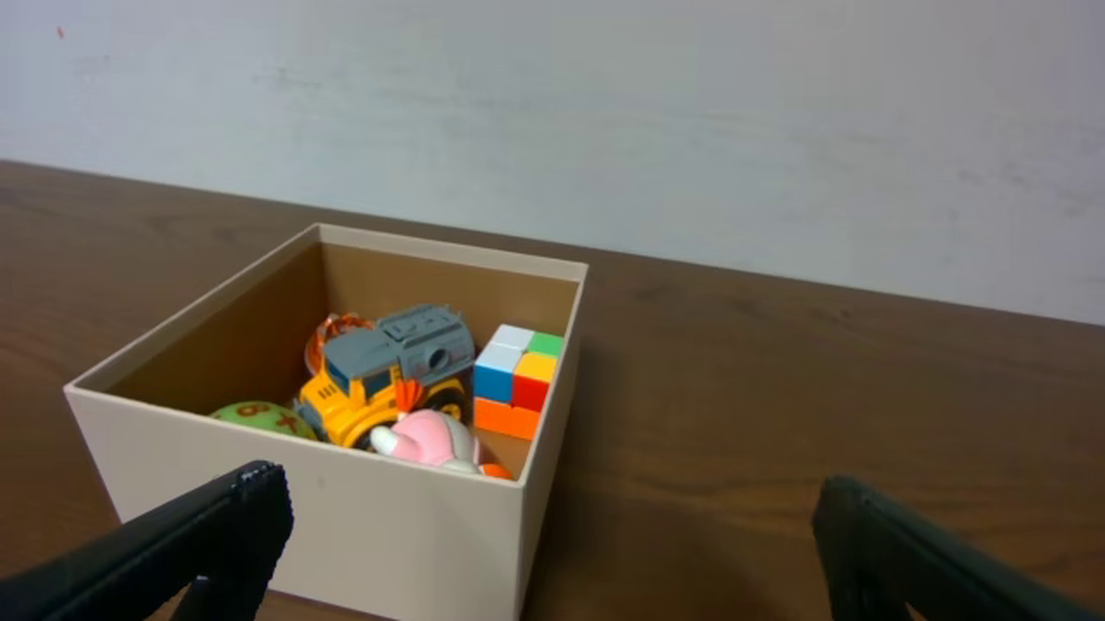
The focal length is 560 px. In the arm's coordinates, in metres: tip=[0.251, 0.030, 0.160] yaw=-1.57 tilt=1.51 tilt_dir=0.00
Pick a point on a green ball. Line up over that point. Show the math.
Green ball: pixel (259, 414)
Spot straight below the gripper: below the picture
Error right in the picture ≈ -0.134 m
Error up in the picture ≈ 0.138 m
Picture right, in the arm's axes = (cos(yaw), sin(yaw)) = (cos(-1.57), sin(-1.57)) = (0.001, -1.000)
Picture up, in the arm's axes = (-sin(yaw), cos(yaw)) = (1.000, 0.001)
Move = error right × picture right + error up × picture up = -0.134 × (0.001, -1.000) + 0.138 × (1.000, 0.001) = (0.138, 0.134) m
Goal = tip + move = (0.251, 0.030) + (0.138, 0.134) = (0.389, 0.164) m
Distance to move = √(0.138² + 0.134²) = 0.192 m
Lined up to begin with (within 0.02 m)? 0.192 ≥ 0.02, so no
